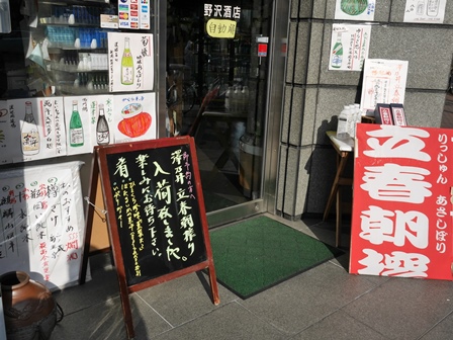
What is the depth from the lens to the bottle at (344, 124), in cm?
308.2
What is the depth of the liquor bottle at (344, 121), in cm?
308.2
